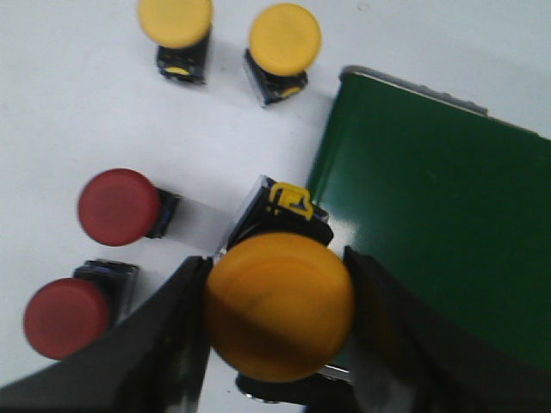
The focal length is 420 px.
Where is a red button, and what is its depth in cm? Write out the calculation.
Pixel: (119, 204)
Edge pixels: (78, 207), (159, 207)
Size in the image = 159 - 78 = 81 px
Physical size ~ 3.7 cm
Depth = focal length * physical size / size in the image = 420 * 3.7 / 81 = 19.2 cm
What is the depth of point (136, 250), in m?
0.277
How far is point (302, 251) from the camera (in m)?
0.109
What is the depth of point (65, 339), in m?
0.199
